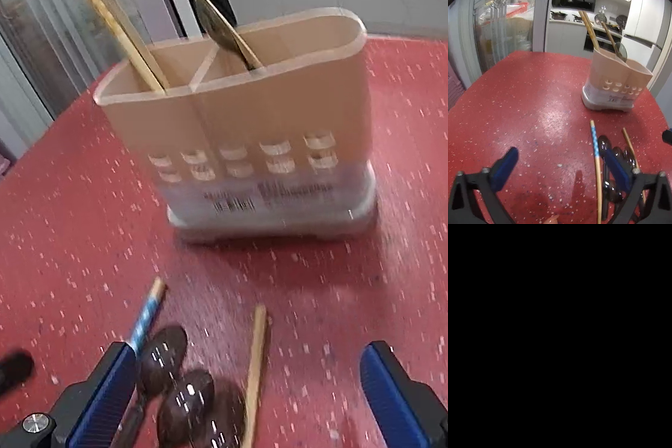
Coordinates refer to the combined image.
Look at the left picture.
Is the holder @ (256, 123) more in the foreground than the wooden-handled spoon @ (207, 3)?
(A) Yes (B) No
A
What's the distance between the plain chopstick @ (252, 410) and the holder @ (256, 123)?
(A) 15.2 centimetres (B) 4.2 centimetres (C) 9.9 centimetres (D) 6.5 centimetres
A
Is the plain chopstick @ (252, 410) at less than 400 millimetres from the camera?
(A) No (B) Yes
B
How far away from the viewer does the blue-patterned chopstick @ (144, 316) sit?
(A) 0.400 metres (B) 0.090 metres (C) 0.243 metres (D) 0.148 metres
C
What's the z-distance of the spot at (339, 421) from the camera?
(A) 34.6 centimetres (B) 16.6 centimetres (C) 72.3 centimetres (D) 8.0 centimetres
B
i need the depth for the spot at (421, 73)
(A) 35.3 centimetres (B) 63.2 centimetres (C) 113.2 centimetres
A
